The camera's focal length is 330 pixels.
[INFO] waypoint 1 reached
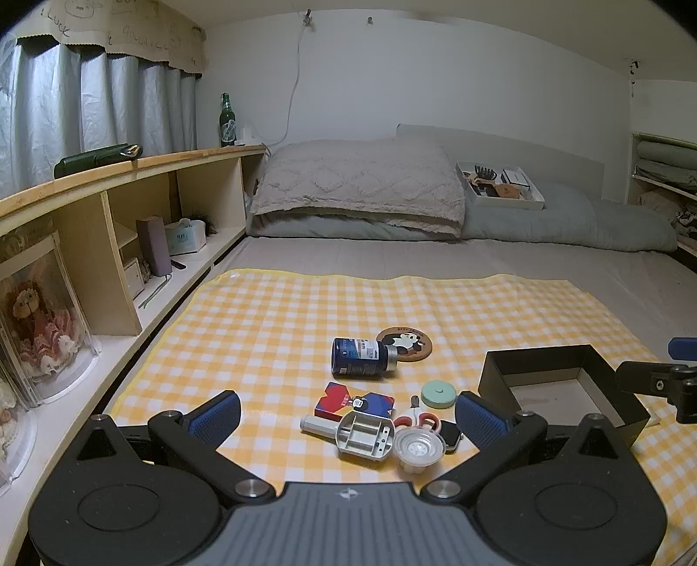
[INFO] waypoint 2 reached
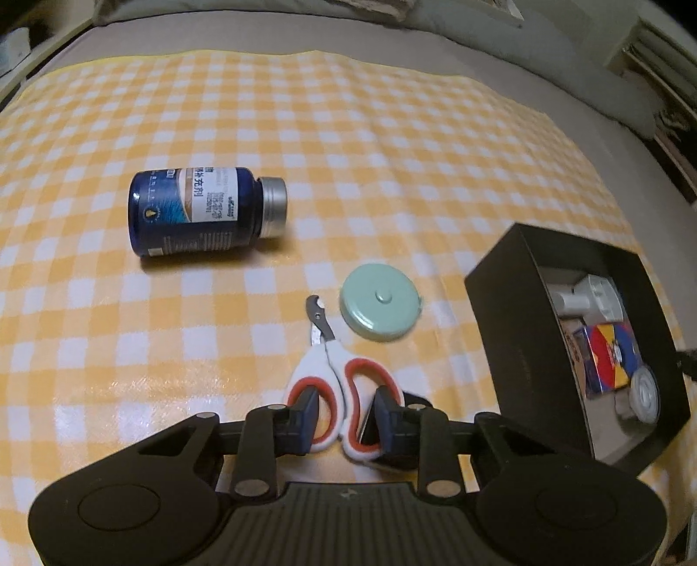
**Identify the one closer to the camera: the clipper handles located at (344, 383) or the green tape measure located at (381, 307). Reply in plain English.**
Looks like the clipper handles.

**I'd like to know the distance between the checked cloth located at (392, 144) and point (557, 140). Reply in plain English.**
approx 0.415 m

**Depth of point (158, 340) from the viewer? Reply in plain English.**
About 0.154 m from the camera.

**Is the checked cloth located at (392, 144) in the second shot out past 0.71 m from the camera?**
No.

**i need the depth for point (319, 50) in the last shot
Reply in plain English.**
0.377 m from the camera.

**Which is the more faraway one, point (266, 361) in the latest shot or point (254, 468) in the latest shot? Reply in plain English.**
Looks like point (266, 361) in the latest shot.

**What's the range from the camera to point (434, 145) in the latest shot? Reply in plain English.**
The camera is 0.313 m from point (434, 145) in the latest shot.

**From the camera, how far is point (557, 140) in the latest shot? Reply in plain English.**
About 0.450 m from the camera.

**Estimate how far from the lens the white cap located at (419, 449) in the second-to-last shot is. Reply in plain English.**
It's 0.319 m away.

